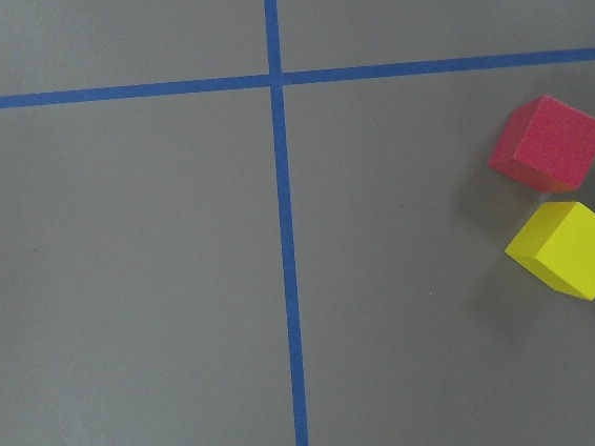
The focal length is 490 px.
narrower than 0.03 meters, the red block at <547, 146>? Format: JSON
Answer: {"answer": false}
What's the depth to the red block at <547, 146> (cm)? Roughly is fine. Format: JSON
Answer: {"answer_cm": 33}
